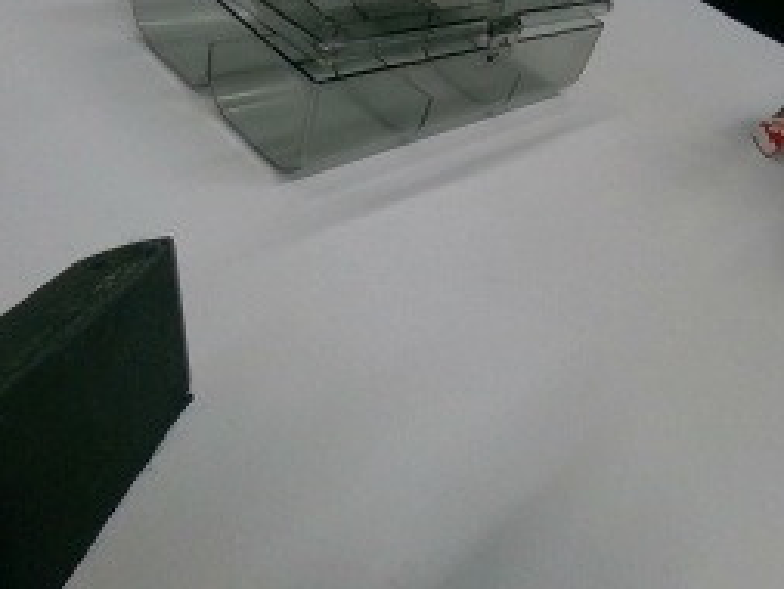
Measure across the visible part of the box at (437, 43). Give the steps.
True span ≈ 20.9 cm
Edge pixels: (150, 43), (593, 43)
Span in the image = 593 - 150 = 443 px
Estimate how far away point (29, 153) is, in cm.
22.1
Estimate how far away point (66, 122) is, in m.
0.237
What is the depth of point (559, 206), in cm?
28.7
